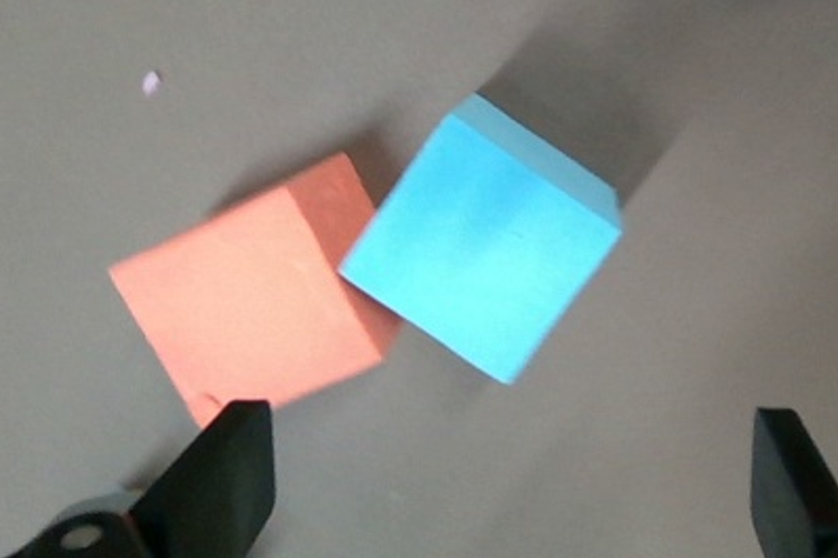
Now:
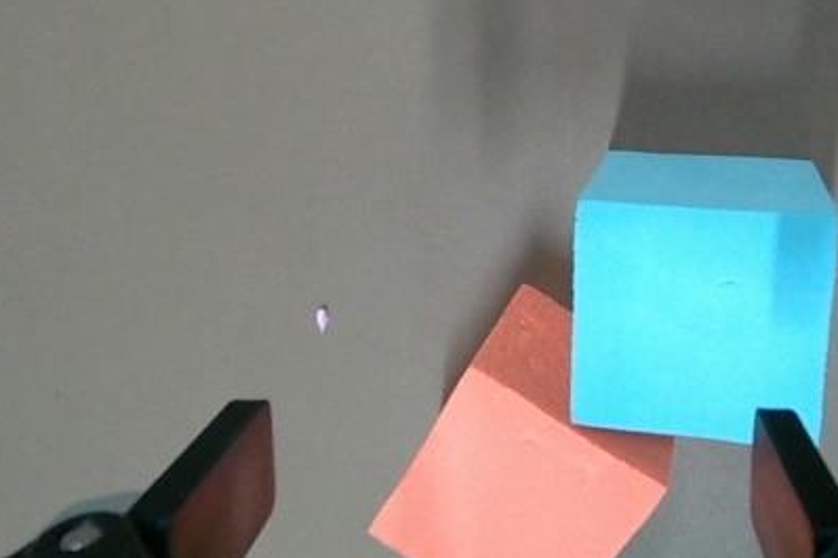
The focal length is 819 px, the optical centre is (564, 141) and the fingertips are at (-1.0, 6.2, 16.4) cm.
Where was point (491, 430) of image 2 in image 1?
[269, 244]
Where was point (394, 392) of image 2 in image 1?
[177, 175]
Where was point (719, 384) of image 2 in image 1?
[466, 302]
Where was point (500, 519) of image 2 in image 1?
[231, 315]
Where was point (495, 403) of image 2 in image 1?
[287, 226]
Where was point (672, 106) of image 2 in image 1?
[540, 89]
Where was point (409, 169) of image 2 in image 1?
[309, 9]
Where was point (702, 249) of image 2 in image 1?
[512, 199]
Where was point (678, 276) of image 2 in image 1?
[485, 209]
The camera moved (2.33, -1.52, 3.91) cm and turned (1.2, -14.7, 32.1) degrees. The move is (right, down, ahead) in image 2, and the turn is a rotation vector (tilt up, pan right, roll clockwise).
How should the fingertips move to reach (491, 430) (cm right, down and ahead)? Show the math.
In image 1: (269, 244)
Lens distortion: small
With the camera's turn undone = (269, 244) rotated by (-1.2, 14.7, -32.1) degrees = (578, 335)
Disparity in y = 335 - 430 = -95 px
Pixels from centre = 335 - 141 = 194 px
Depth = (focal length * move down - pixels from centre * move ahead) / disparity = (819 * (-1.52) - 194 * 3.91) / (-95) = (-1244.88 - 758.54) / (-95) = -2003.42 / (-95) = 21.1 cm
Right of the camera = (x - centre x) * depth / focal length = (491 - 564) * 21.1 / 819 = -1.9 cm
Down from the camera = (y - centre y) * depth / focal length = (430 - 141) * 21.1 / 819 = 7.4 cm
From the fingertips = (right, down, depth) - fingertips = (-1.9, 7.4, 21.1) - (-1.0, 6.2, 16.4) = (-0.9, 1.2, 4.7) cm
If I closed now, would that point be between the fingertips? no
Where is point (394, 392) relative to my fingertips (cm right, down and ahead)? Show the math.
In image 1: (177, 175)
Lens distortion: small
With the camera's turn undone = (177, 175) rotated by (-1.2, 14.7, -32.1) degrees = (474, 320)
Disparity in x = 474 - 394 = 80 px
Pixels from centre = 474 - 564 = -90 px
Depth = (focal length * move right - pixels from centre * move ahead) / disparity = (819 * 2.33 - (-90) * 3.91) / 80 = (1908.27 - (-351.9)) / 80 = 2260.17 / 80 = 28.3 cm
Right of the camera = (x - centre x) * depth / focal length = (394 - 564) * 28.3 / 819 = -5.9 cm
Down from the camera = (y - centre y) * depth / focal length = (392 - 141) * 28.3 / 819 = 8.7 cm
From the fingertips = (right, down, depth) - fingertips = (-5.9, 8.7, 28.3) - (-1.0, 6.2, 16.4) = (-4.9, 2.5, 11.9) cm
If I closed now, would that point be between the fingertips? no
